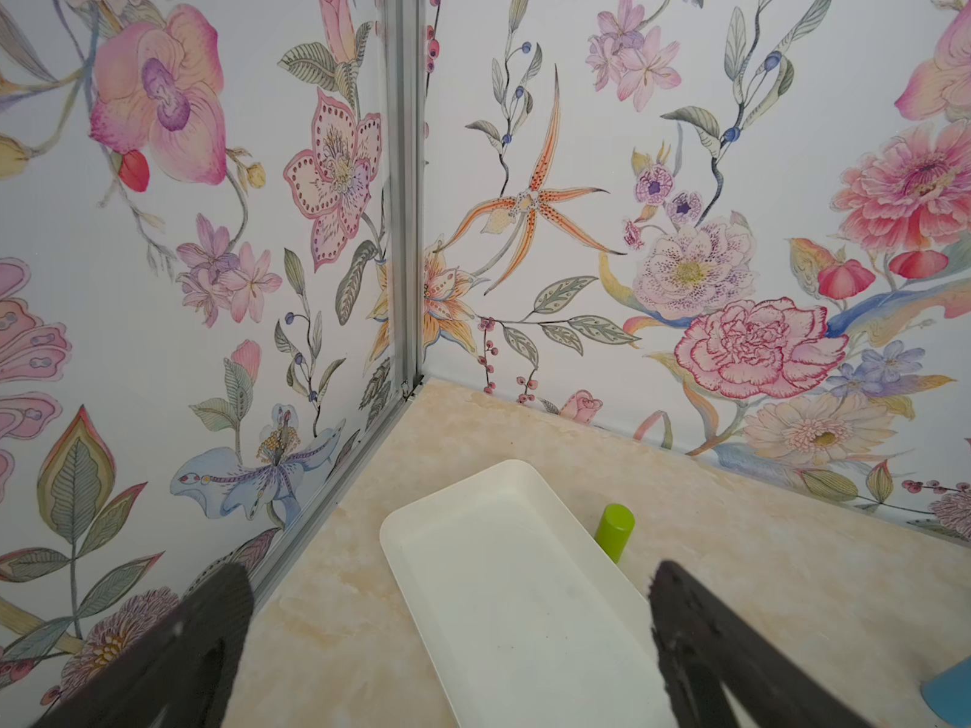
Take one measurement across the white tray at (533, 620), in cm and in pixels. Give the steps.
Real span ≈ 18.6 cm
Edges: (432, 661), (626, 578)
Apparent span = √((626 - 432)² + (661 - 578)²) = 211 px
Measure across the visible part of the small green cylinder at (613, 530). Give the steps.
Real span ≈ 4.6 cm
Edges: (604, 551), (624, 506)
Apparent span = √((624 - 604)² + (551 - 506)²) = 49 px
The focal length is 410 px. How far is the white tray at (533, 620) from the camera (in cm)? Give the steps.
Depth = focal length × real span / apparent span = 410 × 18.6 / 211 = 36.1 cm
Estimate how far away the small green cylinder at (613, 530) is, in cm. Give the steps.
Depth = focal length × real span / apparent span = 410 × 4.6 / 49 = 38.5 cm
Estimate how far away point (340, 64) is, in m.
0.388
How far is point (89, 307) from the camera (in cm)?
24.4
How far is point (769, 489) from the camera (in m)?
0.514
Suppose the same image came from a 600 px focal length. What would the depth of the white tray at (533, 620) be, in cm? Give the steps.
Depth = focal length × real span / apparent span = 600 × 18.6 / 211 = 52.9 cm
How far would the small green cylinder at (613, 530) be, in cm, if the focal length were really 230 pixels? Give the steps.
Depth = focal length × real span / apparent span = 230 × 4.6 / 49 = 21.6 cm
